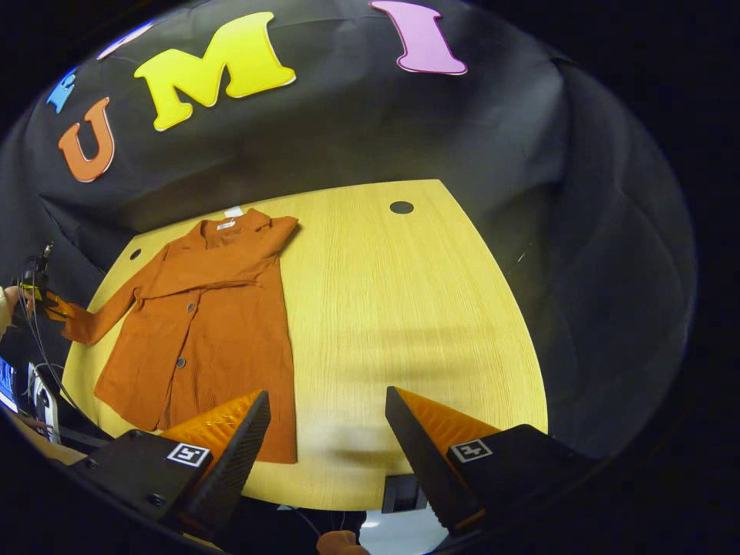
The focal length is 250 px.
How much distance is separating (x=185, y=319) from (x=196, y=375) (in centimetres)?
13.6

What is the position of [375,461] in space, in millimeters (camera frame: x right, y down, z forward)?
(21, 252, 223)

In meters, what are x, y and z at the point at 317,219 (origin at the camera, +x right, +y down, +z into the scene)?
(-0.119, -0.156, 0.557)

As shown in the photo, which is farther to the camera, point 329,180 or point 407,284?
point 329,180

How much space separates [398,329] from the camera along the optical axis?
0.356 metres

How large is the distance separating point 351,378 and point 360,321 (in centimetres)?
9.9

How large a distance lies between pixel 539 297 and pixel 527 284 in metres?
0.088

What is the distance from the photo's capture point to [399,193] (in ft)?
2.017

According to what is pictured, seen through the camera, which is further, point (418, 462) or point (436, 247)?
point (436, 247)

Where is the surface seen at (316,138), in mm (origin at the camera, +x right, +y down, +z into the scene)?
(-108, -366, 477)

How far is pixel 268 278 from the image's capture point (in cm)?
42.0

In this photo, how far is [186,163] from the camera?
0.442m

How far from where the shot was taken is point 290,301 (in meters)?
0.400

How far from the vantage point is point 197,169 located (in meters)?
0.468

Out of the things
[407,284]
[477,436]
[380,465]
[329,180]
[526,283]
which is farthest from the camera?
[526,283]

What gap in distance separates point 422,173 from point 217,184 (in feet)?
1.831

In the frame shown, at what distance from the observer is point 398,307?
0.381m

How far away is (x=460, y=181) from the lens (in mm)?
594

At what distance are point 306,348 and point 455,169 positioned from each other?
0.591 metres

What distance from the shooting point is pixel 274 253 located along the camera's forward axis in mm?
459

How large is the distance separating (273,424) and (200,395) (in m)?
0.127

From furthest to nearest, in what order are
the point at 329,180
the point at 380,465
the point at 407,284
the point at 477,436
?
the point at 329,180 > the point at 407,284 > the point at 380,465 > the point at 477,436

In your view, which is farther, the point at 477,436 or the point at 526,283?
the point at 526,283
